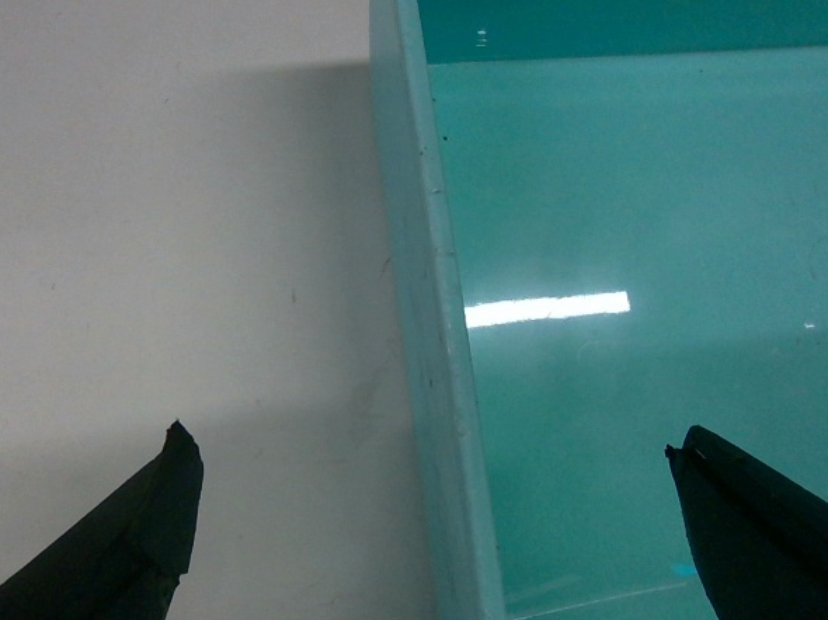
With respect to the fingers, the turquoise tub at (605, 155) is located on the right.
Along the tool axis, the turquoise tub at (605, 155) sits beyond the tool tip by 5.4 inches.
